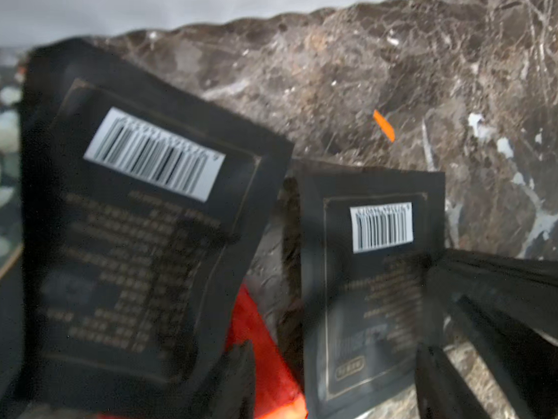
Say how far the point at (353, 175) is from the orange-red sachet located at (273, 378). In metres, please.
0.074 metres
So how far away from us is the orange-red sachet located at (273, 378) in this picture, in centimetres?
12.1 centimetres
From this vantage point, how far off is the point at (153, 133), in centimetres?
11.4 centimetres
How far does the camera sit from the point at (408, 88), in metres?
0.139 metres
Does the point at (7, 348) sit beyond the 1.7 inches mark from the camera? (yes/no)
yes
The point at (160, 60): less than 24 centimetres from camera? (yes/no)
yes
